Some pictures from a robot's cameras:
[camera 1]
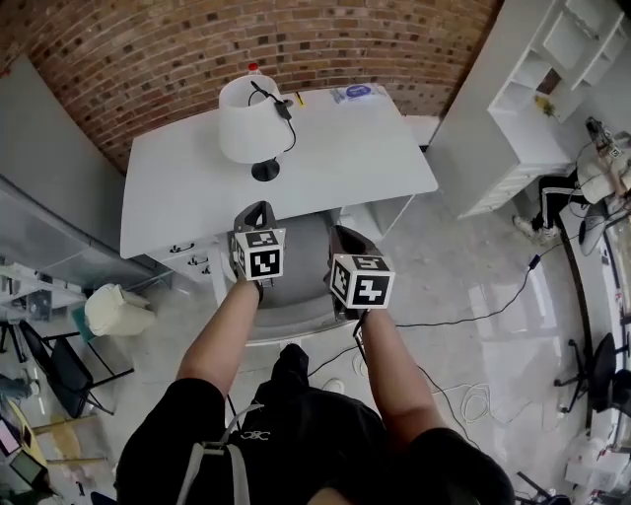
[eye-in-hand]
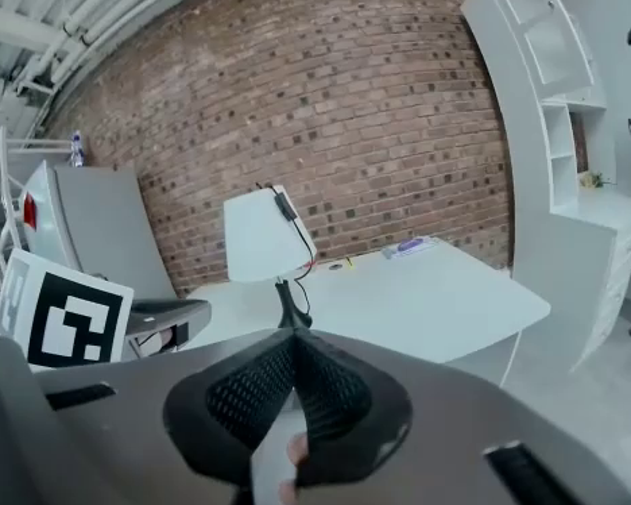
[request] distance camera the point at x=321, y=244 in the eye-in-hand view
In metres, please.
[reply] 1.027
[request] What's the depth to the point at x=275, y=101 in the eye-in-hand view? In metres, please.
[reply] 0.797
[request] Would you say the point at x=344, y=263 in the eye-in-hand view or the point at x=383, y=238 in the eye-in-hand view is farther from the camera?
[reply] point at x=383, y=238 in the eye-in-hand view
